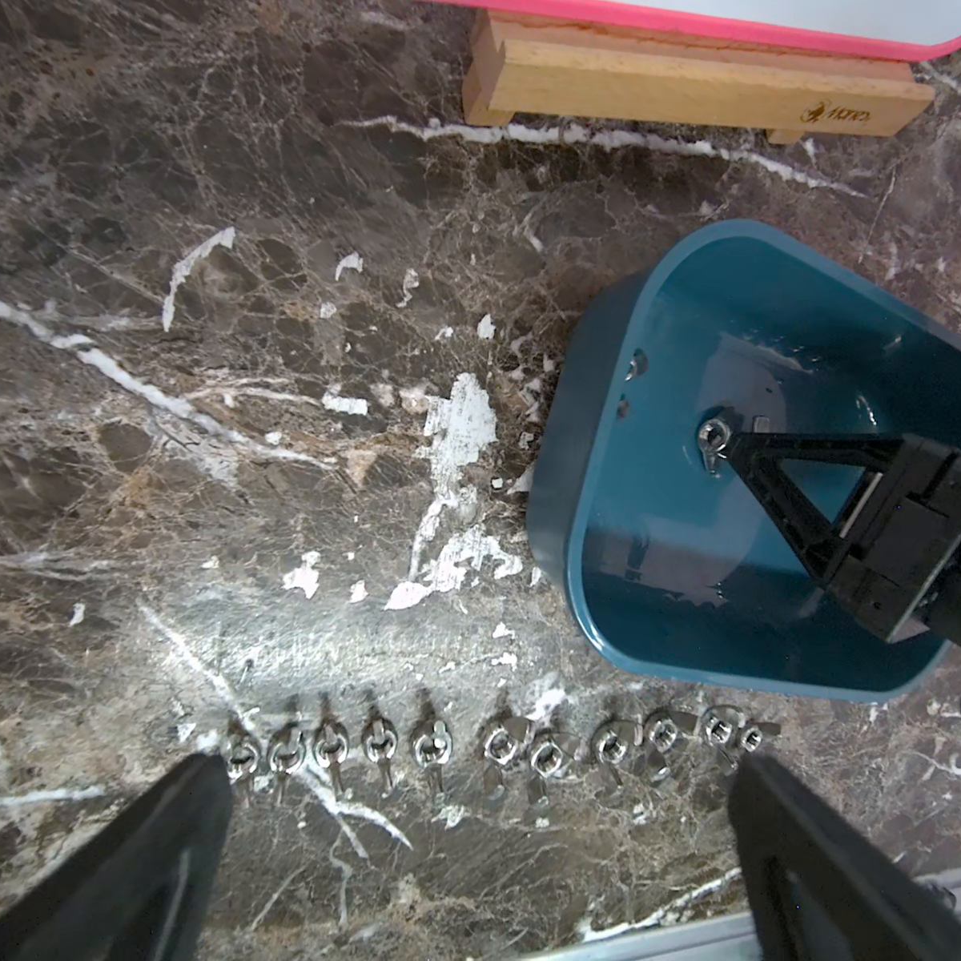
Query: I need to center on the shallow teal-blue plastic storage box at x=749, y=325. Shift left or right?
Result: right
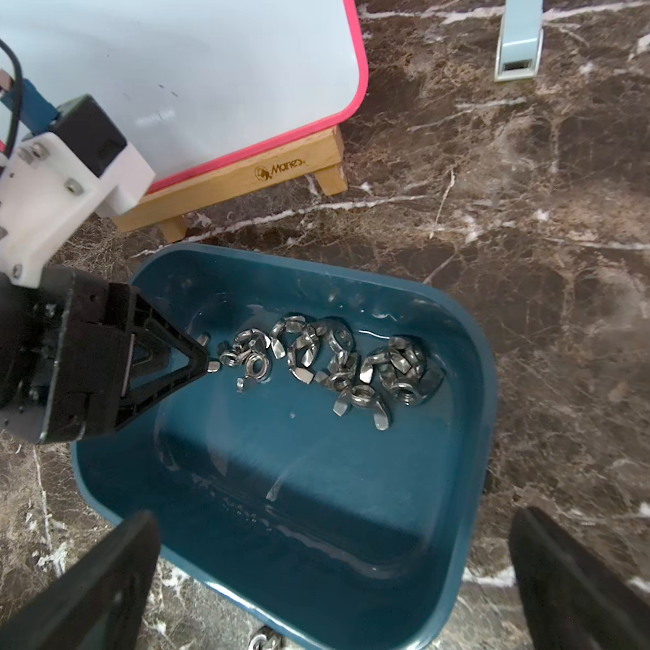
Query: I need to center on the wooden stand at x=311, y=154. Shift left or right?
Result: left
